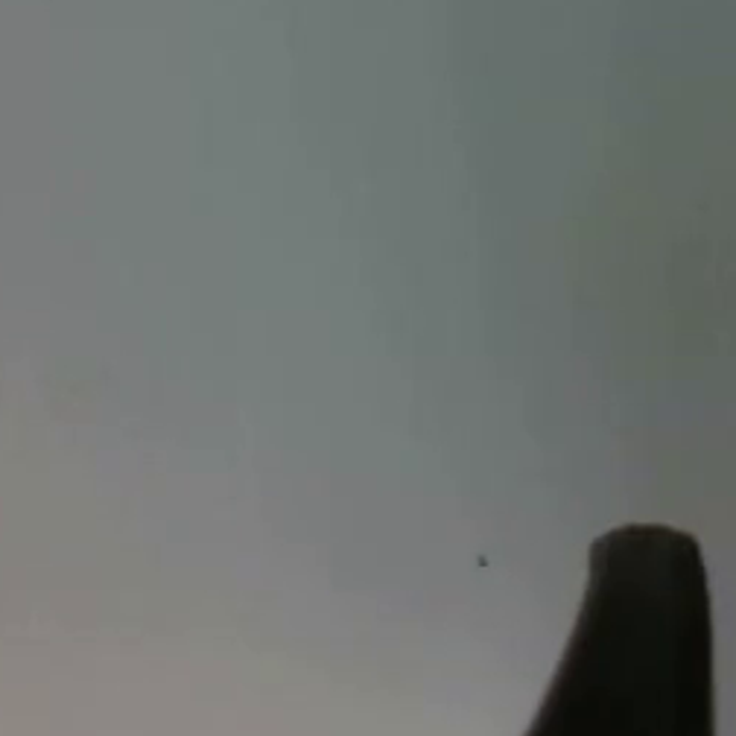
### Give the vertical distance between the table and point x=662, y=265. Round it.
0 inches

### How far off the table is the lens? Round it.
15 inches

